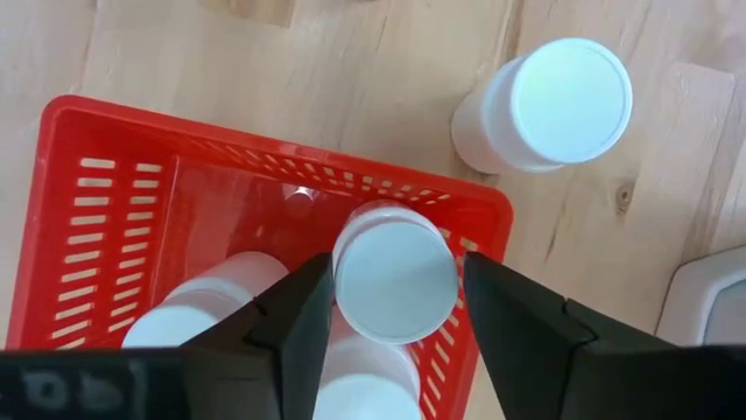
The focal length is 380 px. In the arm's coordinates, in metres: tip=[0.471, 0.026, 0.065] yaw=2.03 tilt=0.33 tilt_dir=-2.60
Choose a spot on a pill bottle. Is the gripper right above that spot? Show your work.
Pill bottle: at (395, 280)
Where the gripper would land: (407, 274)
Error right in the picture: about -0.004 m
Error up in the picture: about -0.001 m
Picture right, in the arm's axes = (cos(yaw), sin(yaw)) = (cos(2.03), sin(2.03)) = (-0.443, 0.896)
Picture up, in the arm's axes = (-sin(yaw), cos(yaw)) = (-0.896, -0.443)
Move = error right * picture right + error up * picture up = -0.004 * (-0.443, 0.896) + (-0.001) * (-0.896, -0.443) = (0.003, -0.003) m
Target = tip + move = (0.471, 0.026) + (0.003, -0.003) = (0.474, 0.023) m
Length of the move = sqrt(0.003^2 + (-0.003)^2) = 0.004 m
Lined up (within 0.02 m)? 0.004 < 0.02, so yes
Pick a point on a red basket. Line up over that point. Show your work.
Red basket: at (106, 188)
Where the gripper would land: (407, 274)
Error right in the picture: about -0.113 m
Error up in the picture: about 0.025 m
Picture right, in the arm's axes = (cos(yaw), sin(yaw)) = (cos(2.03), sin(2.03)) = (-0.443, 0.896)
Picture up, in the arm's axes = (-sin(yaw), cos(yaw)) = (-0.896, -0.443)
Move = error right * picture right + error up * picture up = -0.113 * (-0.443, 0.896) + 0.025 * (-0.896, -0.443) = (0.028, -0.112) m
Target = tip + move = (0.471, 0.026) + (0.028, -0.112) = (0.499, -0.086) m
Length of the move = sqrt(0.028^2 + (-0.112)^2) = 0.115 m
Lined up already (within 0.02 m)? 0.115 >= 0.02, so no
